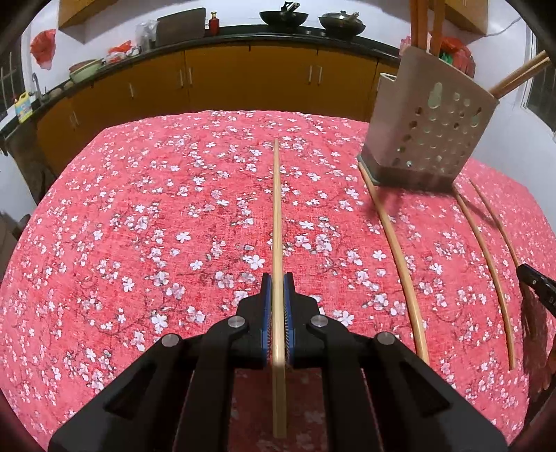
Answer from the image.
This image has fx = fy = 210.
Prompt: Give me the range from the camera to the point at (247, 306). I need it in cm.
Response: Approximately 8.7 centimeters.

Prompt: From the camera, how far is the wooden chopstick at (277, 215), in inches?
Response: Approximately 6.1 inches.

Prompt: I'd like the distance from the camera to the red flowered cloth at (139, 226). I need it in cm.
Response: Depth: 15.0 centimeters.

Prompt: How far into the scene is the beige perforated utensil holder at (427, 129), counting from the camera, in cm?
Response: About 14.5 centimeters.

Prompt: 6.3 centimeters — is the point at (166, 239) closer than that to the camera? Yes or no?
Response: No

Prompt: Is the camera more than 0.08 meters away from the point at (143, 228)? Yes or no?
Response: Yes

